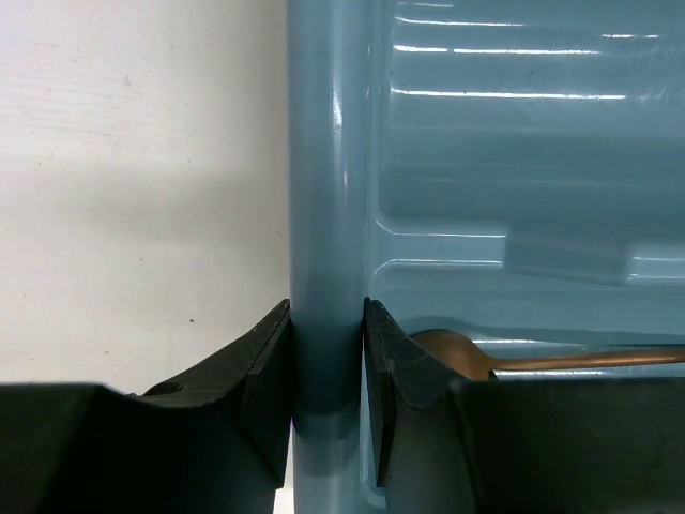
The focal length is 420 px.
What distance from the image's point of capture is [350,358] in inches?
4.91

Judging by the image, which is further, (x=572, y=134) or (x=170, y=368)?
(x=170, y=368)

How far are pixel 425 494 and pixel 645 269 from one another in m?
0.204

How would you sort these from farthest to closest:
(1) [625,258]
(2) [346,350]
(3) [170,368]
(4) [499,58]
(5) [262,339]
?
(3) [170,368], (1) [625,258], (4) [499,58], (2) [346,350], (5) [262,339]

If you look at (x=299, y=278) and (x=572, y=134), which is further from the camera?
(x=572, y=134)

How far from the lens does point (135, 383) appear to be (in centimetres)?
22.8

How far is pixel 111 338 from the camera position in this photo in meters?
0.221

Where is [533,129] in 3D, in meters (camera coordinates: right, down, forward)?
(0.085, -0.060, 0.187)

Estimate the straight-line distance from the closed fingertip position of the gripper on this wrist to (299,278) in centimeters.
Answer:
3.2

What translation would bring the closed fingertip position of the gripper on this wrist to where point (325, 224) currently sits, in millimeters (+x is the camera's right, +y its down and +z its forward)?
(0, -27, -34)

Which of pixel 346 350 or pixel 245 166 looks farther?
pixel 245 166

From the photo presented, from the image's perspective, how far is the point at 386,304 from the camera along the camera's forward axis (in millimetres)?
203

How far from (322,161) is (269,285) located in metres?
0.114

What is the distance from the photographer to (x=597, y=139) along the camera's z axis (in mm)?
188

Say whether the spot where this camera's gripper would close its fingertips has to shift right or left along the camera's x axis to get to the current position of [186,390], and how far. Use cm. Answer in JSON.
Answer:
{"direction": "left", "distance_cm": 2.1}

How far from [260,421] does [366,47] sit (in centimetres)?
9.6

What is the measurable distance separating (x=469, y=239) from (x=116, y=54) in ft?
0.603

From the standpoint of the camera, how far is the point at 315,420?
128mm

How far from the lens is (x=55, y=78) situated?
0.191m

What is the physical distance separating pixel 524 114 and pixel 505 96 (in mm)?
12

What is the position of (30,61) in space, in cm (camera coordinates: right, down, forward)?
(-14.4, -9.2, 18.9)

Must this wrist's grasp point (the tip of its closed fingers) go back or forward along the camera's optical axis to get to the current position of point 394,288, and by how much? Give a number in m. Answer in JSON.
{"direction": "forward", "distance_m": 0.052}

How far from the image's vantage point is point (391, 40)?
17.9cm

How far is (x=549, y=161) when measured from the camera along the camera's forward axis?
0.625 feet

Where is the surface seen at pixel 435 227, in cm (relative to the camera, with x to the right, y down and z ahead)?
(4.2, -1.7, 19.7)

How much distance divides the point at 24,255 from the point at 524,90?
25.4cm

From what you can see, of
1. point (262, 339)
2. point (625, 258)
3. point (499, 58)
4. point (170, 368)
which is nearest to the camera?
point (262, 339)
